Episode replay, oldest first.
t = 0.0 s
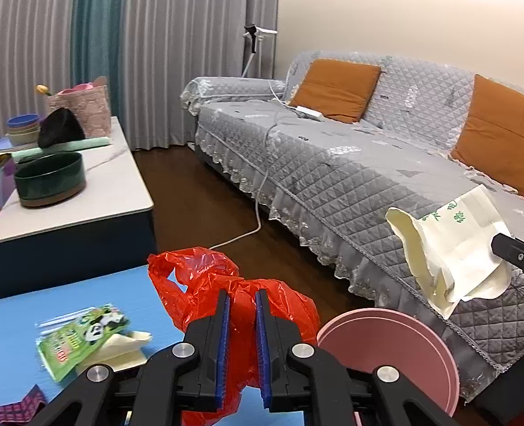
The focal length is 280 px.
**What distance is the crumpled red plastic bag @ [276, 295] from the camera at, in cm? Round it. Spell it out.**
Thirteen centimetres.

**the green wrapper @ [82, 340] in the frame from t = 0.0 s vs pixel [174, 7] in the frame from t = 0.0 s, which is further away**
Pixel [174, 7] in the frame from t = 0.0 s.

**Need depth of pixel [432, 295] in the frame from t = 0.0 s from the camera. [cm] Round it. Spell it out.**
Sixteen centimetres.

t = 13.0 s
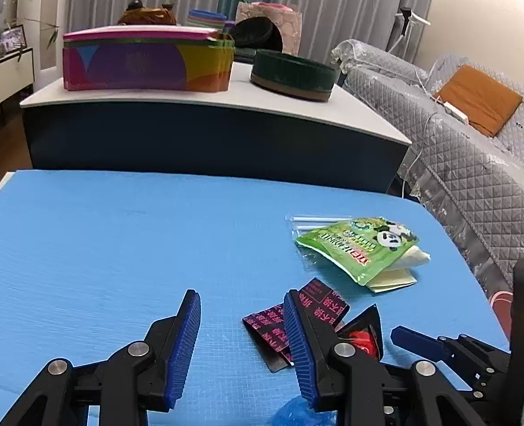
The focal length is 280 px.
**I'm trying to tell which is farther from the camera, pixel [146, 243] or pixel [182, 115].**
Pixel [182, 115].

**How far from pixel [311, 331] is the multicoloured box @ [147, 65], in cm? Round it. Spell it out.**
Thirty-five centimetres.

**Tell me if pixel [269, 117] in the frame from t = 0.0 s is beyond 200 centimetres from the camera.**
No.

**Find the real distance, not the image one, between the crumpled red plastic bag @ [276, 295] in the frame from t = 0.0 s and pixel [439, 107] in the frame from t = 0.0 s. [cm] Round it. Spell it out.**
One hundred thirty-one centimetres.

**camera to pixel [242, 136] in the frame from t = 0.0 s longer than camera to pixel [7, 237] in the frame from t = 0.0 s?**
Yes.

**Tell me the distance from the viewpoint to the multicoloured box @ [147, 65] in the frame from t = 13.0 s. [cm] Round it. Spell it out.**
Thirty centimetres.

